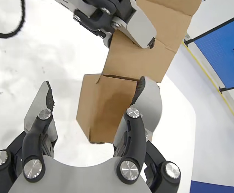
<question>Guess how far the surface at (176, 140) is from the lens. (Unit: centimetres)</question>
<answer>52.0 cm.</answer>
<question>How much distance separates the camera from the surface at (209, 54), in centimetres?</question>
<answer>290.4 cm.</answer>
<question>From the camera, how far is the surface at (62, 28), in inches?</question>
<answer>12.0 in.</answer>
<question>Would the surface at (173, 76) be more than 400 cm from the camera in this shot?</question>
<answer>No.</answer>
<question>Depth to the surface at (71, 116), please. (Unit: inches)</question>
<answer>10.8 in.</answer>
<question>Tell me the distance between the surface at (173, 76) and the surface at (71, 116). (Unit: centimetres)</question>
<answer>202.2 cm.</answer>
